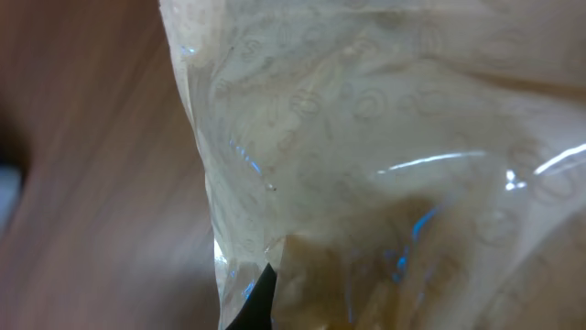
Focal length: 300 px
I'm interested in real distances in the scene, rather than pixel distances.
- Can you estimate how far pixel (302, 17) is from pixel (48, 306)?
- 44.2 centimetres
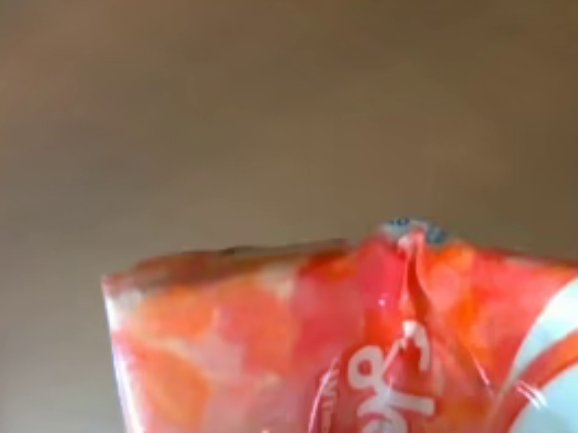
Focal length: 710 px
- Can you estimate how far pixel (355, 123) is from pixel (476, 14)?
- 6.7 centimetres
